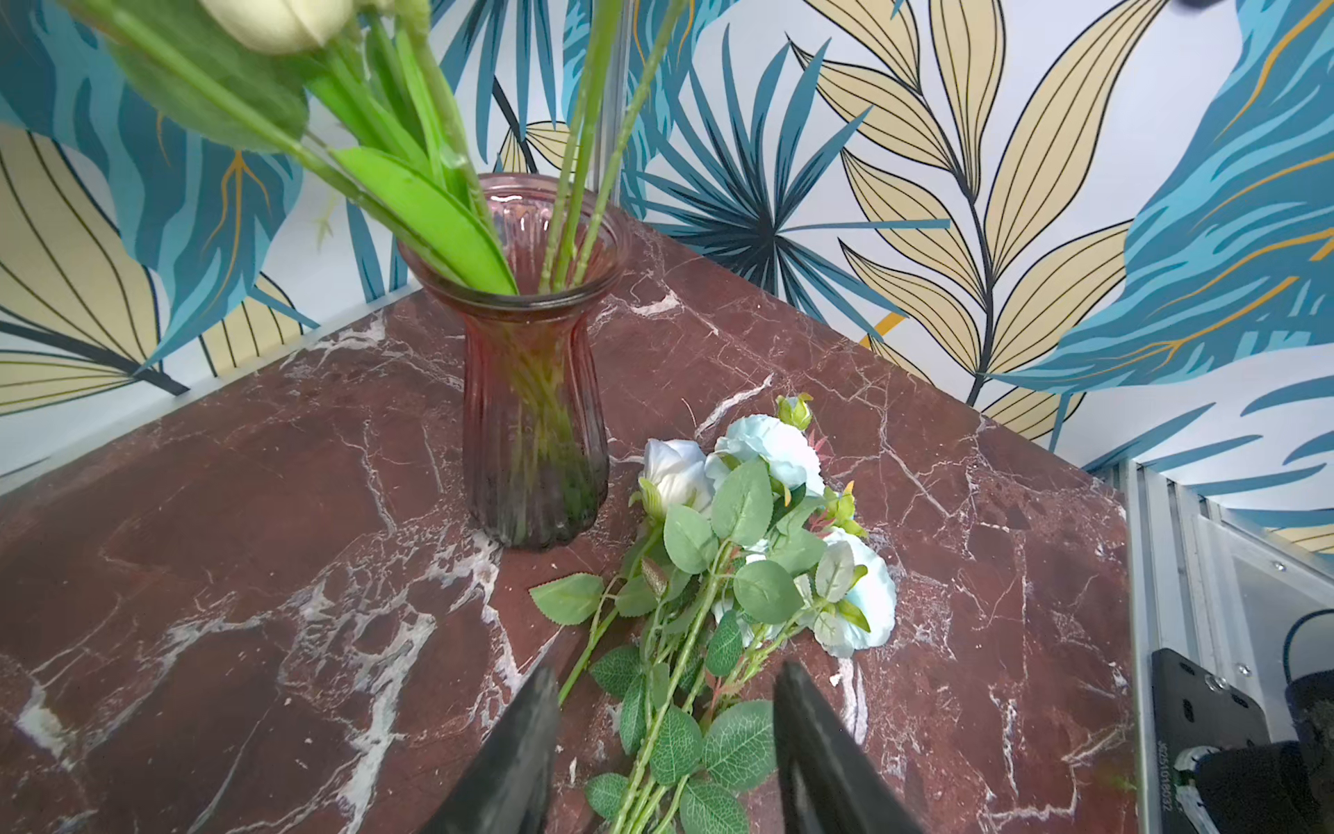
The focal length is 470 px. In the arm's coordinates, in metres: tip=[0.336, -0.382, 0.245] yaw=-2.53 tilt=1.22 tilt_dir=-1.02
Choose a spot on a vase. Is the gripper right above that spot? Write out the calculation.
Vase: at (535, 432)
Where the gripper would land: (596, 800)
Gap right in the image ≈ -0.055 m
Gap up in the image ≈ 0.143 m
Image right, in the arm's axes = (cos(yaw), sin(yaw)) = (cos(-2.53), sin(-2.53)) = (-0.819, -0.574)
Image up, in the arm's axes = (-sin(yaw), cos(yaw)) = (0.574, -0.819)
Move = gap right · image right + gap up · image up = -0.055 · (-0.819, -0.574) + 0.143 · (0.574, -0.819) = (0.127, -0.086) m
New position = tip + move = (0.336, -0.382) + (0.127, -0.086) = (0.463, -0.468) m
Distance to move = √(0.127² + (-0.086)²) = 0.153 m
Lined up (within 0.02 m)? 0.153 ≥ 0.02, so no
